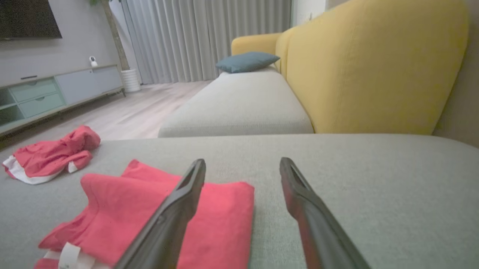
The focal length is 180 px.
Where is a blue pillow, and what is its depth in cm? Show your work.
Pixel: (248, 62)
Opposite edges: (219, 68), (277, 56)
Apparent size = sqrt((277 - 219)**2 + (68 - 56)**2) = 59 px
Actual size ~ 54.4 cm
Distance from the camera = focal length * actual size / apparent size = 180 * 54.4 / 59 = 166.0 cm
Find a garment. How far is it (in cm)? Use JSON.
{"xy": [39, 161], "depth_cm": 34.7}
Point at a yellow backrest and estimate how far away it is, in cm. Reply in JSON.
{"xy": [376, 52], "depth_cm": 42.3}
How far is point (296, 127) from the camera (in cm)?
61.0
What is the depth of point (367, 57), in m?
0.432
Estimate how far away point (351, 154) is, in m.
0.324
